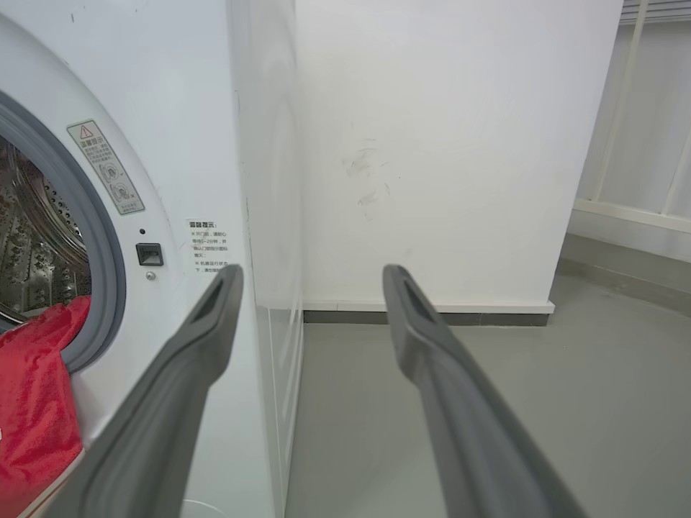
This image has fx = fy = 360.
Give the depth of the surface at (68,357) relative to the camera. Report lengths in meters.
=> Close to 0.360 m.
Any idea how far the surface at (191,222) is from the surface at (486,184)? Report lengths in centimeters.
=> Estimated: 79.1 cm.
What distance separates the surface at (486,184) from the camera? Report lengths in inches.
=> About 35.4 in from the camera.
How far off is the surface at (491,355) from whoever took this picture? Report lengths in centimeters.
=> Looks like 95.5 cm.
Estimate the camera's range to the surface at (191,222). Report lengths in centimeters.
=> 28.0 cm from the camera.
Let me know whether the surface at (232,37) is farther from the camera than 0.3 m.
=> no
